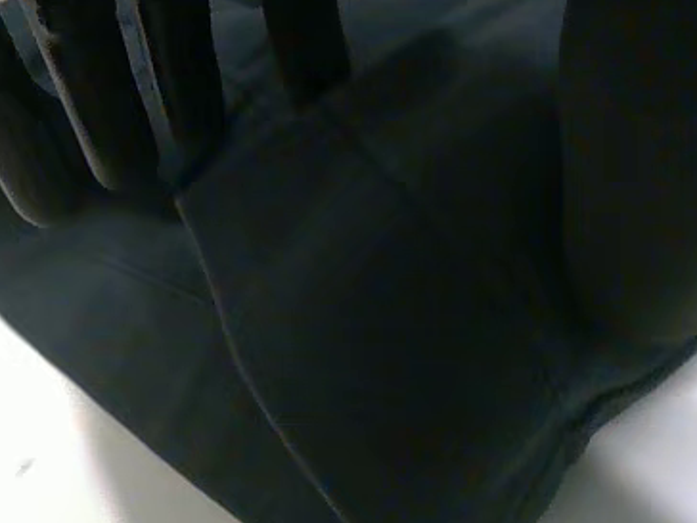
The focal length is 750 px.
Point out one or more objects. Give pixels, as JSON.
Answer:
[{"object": "cloth", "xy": [401, 391]}]

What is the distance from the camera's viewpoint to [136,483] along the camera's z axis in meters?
0.15

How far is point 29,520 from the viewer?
154mm

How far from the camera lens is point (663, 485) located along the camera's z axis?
0.13 metres

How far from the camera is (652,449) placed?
13.6 cm

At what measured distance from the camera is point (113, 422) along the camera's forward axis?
0.17m

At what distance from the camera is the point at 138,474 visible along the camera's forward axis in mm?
155

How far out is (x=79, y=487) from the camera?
157mm
